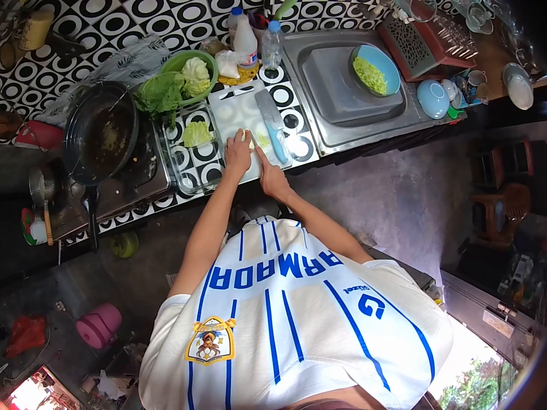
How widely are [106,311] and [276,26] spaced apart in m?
2.232

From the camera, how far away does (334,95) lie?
632 millimetres

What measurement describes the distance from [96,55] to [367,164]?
6.010ft

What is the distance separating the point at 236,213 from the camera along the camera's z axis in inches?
57.49

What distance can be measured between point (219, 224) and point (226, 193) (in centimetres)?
8.0

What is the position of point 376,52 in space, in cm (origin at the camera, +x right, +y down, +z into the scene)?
(39.3, -54.4, 54.5)

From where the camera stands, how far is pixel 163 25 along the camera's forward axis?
37.6 cm

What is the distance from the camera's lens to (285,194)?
56.0 centimetres

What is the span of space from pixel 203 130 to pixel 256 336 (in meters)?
0.624

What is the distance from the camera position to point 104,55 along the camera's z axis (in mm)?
355

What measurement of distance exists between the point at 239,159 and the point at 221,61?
0.339m

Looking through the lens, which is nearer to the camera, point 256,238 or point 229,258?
point 229,258

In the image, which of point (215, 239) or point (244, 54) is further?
point (244, 54)

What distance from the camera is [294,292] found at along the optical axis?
0.920 ft

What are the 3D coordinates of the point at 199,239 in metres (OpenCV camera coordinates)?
(-0.152, 0.072, 0.414)

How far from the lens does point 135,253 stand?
4.593ft

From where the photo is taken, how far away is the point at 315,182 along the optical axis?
5.104 feet

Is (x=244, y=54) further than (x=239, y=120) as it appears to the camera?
No

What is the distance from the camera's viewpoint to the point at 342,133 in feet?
2.306

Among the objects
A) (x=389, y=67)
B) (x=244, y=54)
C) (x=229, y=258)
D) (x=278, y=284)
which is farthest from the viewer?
(x=389, y=67)

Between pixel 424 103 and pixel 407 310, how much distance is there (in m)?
0.934

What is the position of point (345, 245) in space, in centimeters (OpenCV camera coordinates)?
(16.4, 9.2, 45.1)

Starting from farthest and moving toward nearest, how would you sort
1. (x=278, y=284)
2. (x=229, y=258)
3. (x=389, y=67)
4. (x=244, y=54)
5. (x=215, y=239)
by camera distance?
(x=389, y=67)
(x=244, y=54)
(x=215, y=239)
(x=229, y=258)
(x=278, y=284)
